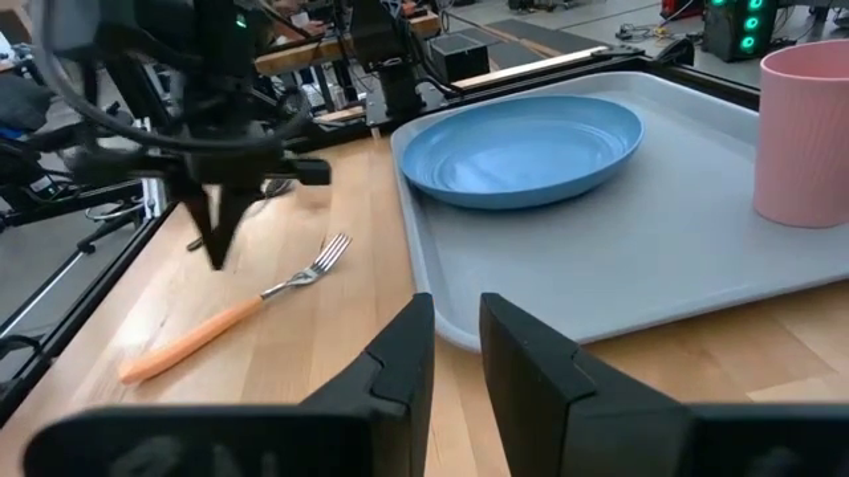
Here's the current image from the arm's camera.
Shift needed to aim at the orange-tan handle near (157, 362), excluding any forward motion? Answer in cm. Answer in JSON. Use signs: + is right and up.
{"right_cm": -20.9, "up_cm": -14.3}
Please find the distance between the plate near (520, 153) and the gripper's fingertips. Answer in cm. Answer in JSON.
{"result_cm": 42.1}
Estimate depth: the orange-tan handle near (157, 362). Answer in cm. Answer in JSON.
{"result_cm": 32.1}
Along the direction of approach, how far does the tray near (653, 252) lie ahead of the tips? Answer in cm. Answer in JSON.
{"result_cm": 20.2}
how far left-right is the tray near (653, 252) relative to the hand
Answer in cm. Answer in JSON. Positive means right.
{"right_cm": 16.1}
